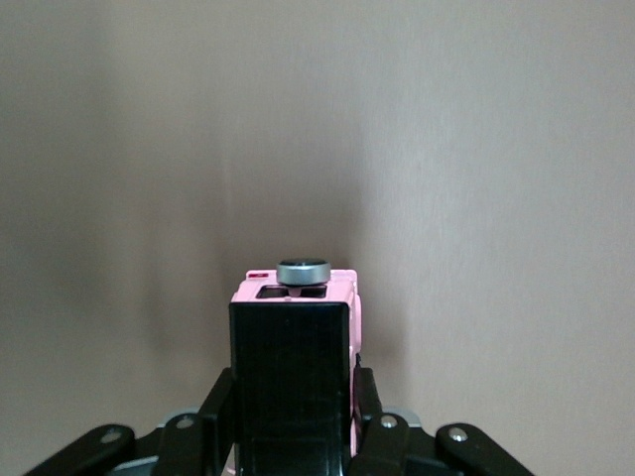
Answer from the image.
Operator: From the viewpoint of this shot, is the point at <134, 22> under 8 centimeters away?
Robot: no
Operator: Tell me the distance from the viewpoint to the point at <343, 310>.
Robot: 12.8 centimeters
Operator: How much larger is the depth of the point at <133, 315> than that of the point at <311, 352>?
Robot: 5.6 centimeters
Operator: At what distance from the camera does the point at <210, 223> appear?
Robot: 18.0 centimeters
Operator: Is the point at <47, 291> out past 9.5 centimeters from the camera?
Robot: yes
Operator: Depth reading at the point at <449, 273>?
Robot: 17.4 centimeters
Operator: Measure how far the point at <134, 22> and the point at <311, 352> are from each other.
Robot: 16.7 centimeters
